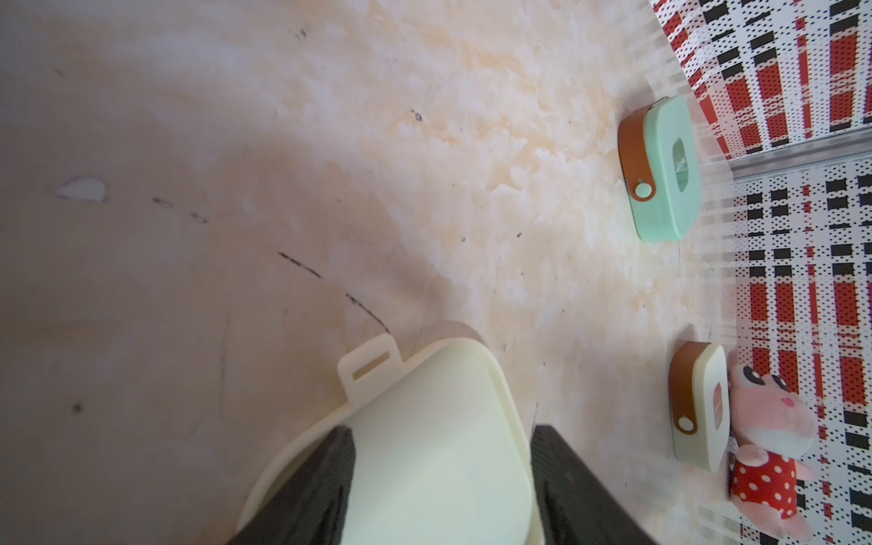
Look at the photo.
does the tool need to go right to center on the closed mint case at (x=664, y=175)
Yes.

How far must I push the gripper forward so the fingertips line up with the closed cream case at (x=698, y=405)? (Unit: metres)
0.139 meters.

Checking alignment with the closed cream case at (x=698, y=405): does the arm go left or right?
Right.

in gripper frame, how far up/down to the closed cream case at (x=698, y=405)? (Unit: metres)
Down 0.147 meters.

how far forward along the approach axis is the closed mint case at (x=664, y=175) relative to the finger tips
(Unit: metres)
0.177 meters.

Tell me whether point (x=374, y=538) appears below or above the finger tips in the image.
Below.

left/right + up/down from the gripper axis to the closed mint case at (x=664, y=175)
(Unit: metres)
Right 0.172 meters, then up 0.042 meters.

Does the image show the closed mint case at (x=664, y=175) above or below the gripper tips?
Above.

